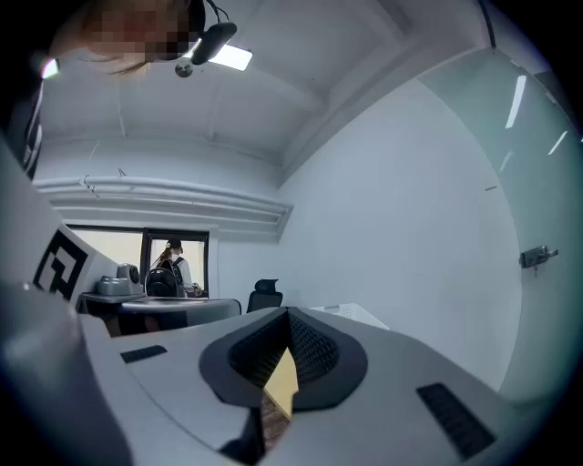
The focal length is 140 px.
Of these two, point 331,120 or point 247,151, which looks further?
point 247,151

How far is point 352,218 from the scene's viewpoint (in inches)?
44.98

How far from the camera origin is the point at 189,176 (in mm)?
1542

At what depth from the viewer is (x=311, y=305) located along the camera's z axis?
4.918ft

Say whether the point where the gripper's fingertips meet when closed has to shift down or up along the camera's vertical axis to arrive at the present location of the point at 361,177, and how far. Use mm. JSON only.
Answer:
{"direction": "up", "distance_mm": 595}

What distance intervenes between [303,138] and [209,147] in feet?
4.990

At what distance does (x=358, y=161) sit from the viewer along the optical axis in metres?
1.075

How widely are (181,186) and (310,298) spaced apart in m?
1.846

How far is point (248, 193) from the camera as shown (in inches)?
60.66

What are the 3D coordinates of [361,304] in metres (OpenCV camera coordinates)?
(0.598, 0.536, 1.010)

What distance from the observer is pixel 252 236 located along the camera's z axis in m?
2.002

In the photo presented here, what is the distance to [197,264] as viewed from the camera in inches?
68.60

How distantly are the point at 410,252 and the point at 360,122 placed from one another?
1271 mm

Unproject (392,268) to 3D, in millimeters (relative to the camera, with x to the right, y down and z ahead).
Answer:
(731, 206, 838)

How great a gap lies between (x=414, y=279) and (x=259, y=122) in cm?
268.7

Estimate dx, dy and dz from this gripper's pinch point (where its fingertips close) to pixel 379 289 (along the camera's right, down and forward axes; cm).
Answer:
(68.7, 32.4, 79.3)

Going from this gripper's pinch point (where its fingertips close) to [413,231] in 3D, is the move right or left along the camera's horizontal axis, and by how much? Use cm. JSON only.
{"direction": "right", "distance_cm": 82.6}

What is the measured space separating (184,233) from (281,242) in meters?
1.418

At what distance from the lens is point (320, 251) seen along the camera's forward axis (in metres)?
1.444

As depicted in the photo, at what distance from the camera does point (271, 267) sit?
2.040 m

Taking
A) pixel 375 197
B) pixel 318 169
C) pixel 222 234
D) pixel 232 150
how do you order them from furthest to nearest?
pixel 232 150 → pixel 222 234 → pixel 318 169 → pixel 375 197

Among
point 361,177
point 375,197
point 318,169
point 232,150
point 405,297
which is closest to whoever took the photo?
point 405,297

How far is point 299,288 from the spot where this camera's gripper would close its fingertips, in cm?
169.1

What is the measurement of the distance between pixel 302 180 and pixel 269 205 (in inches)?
22.14

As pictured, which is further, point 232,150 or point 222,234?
point 232,150

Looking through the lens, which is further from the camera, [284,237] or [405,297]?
[284,237]

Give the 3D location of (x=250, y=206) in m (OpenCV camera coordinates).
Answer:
(-0.508, -0.450, 1.763)
